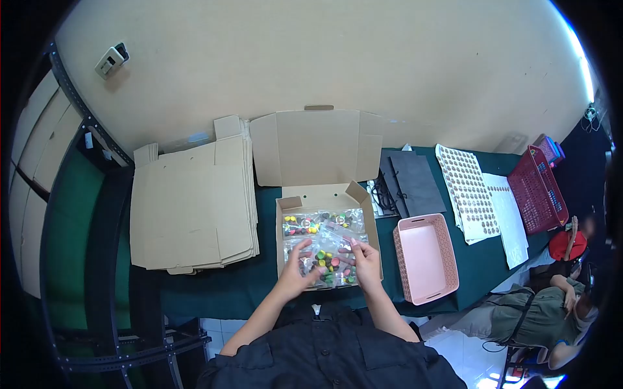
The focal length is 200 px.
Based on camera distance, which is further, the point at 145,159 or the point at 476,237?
the point at 476,237

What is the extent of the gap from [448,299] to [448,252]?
0.647 feet

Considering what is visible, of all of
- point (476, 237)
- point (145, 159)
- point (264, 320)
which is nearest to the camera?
point (264, 320)

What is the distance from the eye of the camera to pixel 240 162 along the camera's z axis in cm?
58.1

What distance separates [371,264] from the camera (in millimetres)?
399

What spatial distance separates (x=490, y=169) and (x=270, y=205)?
134.5 cm

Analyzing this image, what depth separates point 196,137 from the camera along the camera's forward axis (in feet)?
2.139

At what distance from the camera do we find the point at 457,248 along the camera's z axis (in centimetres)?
63.0

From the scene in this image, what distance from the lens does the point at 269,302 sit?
1.259 feet

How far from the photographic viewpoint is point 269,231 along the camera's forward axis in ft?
2.330

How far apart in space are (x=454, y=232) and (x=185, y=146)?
1.178 metres

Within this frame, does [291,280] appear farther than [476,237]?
No

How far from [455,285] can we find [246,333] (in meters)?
0.731

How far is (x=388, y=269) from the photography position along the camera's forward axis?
665 mm

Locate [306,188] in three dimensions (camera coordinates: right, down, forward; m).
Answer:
(-0.034, -0.036, 0.803)

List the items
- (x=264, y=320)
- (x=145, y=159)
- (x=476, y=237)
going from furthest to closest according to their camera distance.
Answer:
(x=476, y=237)
(x=145, y=159)
(x=264, y=320)

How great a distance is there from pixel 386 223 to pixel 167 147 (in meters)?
0.955

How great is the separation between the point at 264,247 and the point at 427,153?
871 mm

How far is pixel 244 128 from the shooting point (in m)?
0.629

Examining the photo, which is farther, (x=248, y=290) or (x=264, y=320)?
(x=248, y=290)

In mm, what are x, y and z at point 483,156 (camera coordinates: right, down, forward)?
(1123, -271, 954)

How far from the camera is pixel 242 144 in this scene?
2.010ft

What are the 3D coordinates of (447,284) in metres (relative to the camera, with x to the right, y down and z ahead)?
(0.530, 0.349, 0.607)
